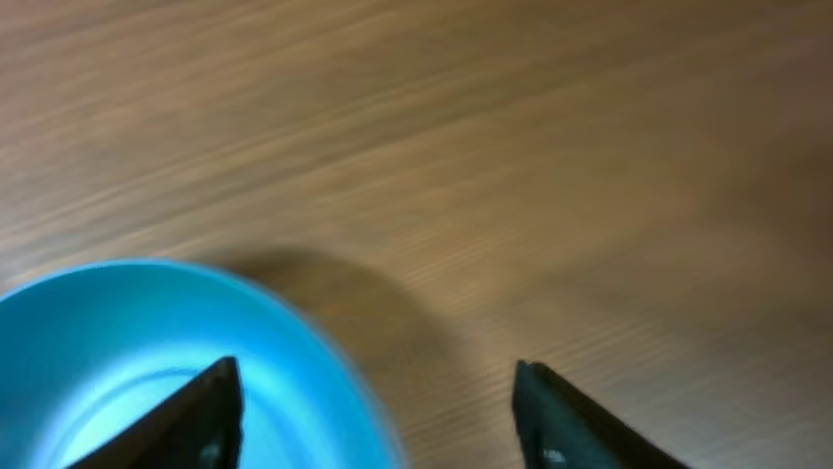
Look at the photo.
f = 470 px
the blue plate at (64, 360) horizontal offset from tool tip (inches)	left 5.4
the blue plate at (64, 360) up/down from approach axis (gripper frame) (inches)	down 2.7
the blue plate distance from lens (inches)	7.6
